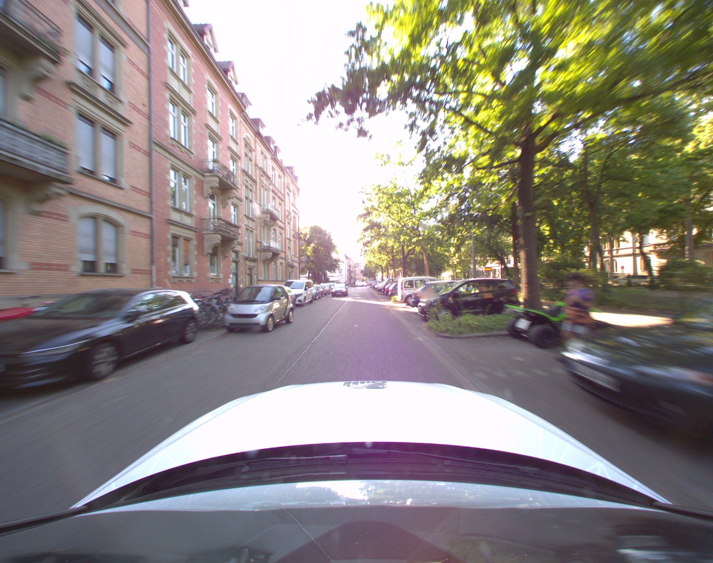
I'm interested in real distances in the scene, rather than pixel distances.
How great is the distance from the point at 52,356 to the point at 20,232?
7.21 metres

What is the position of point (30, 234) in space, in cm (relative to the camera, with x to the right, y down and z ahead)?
(-996, -135, 802)

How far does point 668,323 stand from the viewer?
329cm

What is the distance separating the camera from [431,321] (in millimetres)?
8496

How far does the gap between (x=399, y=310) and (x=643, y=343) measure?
38.0 ft

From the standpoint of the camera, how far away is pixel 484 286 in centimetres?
975

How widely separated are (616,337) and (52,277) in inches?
552

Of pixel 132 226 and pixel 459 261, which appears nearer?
pixel 132 226

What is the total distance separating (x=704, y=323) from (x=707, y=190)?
1520 inches

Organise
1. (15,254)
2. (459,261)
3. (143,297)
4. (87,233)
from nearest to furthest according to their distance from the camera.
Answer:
(143,297) < (15,254) < (87,233) < (459,261)

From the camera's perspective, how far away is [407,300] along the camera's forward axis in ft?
57.1

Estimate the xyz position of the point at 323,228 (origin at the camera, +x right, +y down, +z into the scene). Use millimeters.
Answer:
(-9214, -12252, 63962)

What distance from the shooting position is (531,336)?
18.5 feet

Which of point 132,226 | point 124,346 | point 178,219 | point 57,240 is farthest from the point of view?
point 178,219

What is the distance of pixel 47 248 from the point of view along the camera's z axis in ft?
27.9

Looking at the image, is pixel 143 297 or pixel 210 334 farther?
pixel 210 334

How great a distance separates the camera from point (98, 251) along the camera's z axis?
33.7ft

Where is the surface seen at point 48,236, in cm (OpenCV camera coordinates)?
(-997, -137, 851)

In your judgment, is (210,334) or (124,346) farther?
(210,334)

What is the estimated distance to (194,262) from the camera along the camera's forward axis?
15880 millimetres

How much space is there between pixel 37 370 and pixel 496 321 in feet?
30.3

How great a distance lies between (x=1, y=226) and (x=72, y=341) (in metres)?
7.08

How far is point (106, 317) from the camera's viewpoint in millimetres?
4894
